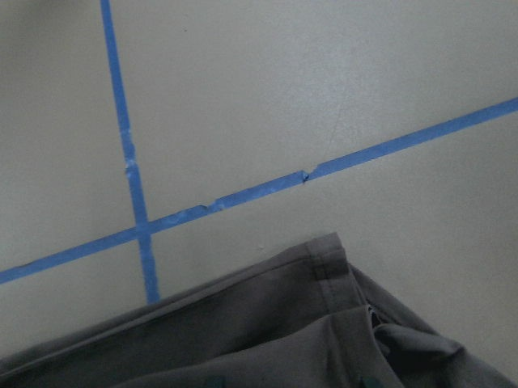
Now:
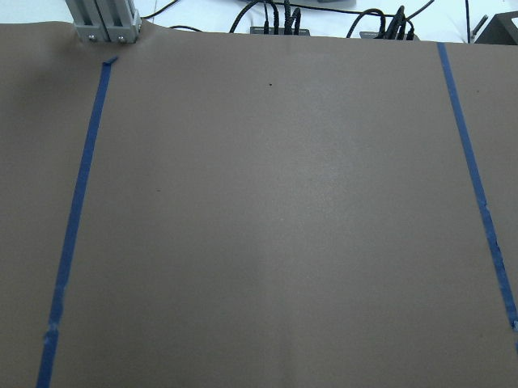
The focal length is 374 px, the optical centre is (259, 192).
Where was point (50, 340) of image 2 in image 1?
[132, 173]
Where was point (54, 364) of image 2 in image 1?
[143, 189]
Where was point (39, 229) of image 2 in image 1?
[88, 98]
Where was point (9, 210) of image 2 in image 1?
[56, 94]
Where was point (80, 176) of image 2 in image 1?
[109, 48]
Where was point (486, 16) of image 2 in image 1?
out of view
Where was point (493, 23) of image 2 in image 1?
out of view
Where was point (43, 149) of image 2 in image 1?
[68, 42]
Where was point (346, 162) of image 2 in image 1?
out of view
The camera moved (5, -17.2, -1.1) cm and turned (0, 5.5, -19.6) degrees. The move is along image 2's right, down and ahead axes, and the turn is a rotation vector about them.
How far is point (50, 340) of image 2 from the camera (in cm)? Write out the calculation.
Match in image 1: (132, 173)
Lens distortion: small
With the camera's turn undone = (132, 173) rotated by (0, -5.5, 19.6) degrees = (106, 123)
Shift in y = 123 - 340 = -217 px
Pixels from centre = 123 - 192 = -69 px
Depth = (focal length × move down - pixels from centre × move ahead) / shift = (374 × (-17.2) - (-69) × (-1.1)) / (-217) = (-6432.8 - 75.9) / (-217) = -6508.7 / (-217) = 30.0 cm
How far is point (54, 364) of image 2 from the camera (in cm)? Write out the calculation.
Match in image 1: (143, 189)
Lens distortion: small
With the camera's turn undone = (143, 189) rotated by (0, -5.5, 19.6) degrees = (111, 143)
Shift in y = 143 - 364 = -221 px
Pixels from centre = 143 - 192 = -49 px
Depth = (focal length × move down - pixels from centre × move ahead) / shift = (374 × (-17.2) - (-49) × (-1.1)) / (-221) = (-6432.8 - 53.9) / (-221) = -6486.7 / (-221) = 29.4 cm
